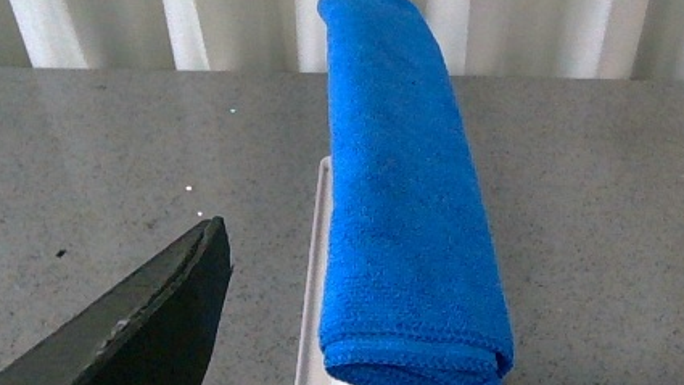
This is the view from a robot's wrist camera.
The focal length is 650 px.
**Is the blue microfibre towel at (416, 326) still farther away than 0.07m along the line the tool tip is pointing?**
Yes

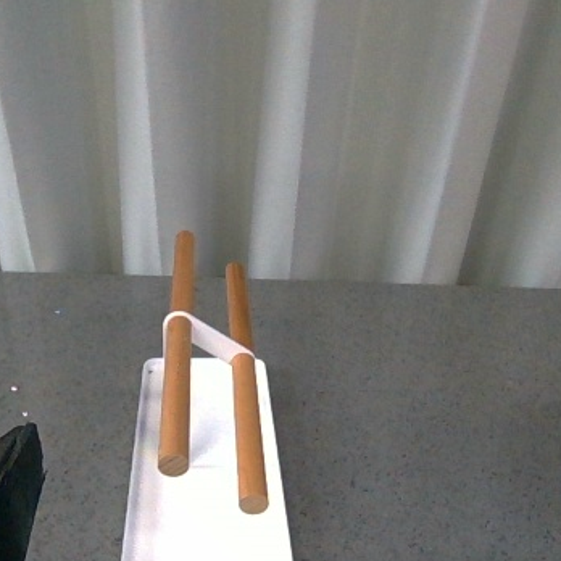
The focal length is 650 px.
**Is the white tray at (200, 558) still farther away than 0.1m along the line the tool tip is pointing?**
Yes

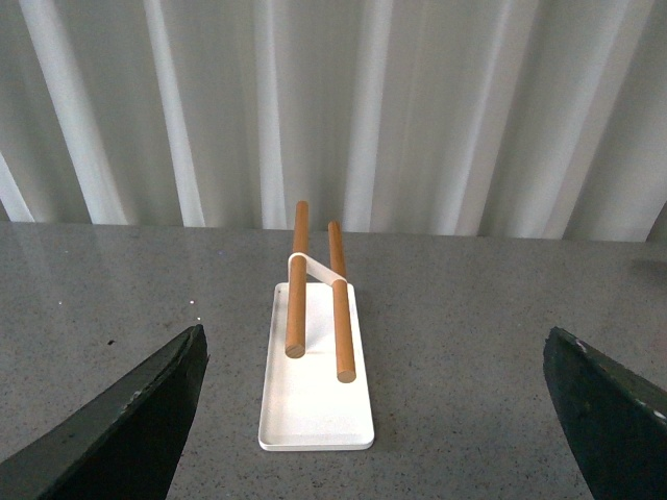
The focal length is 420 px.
**Is the white tray at (314, 411) still farther away than 0.1m along the line the tool tip is pointing?**
Yes

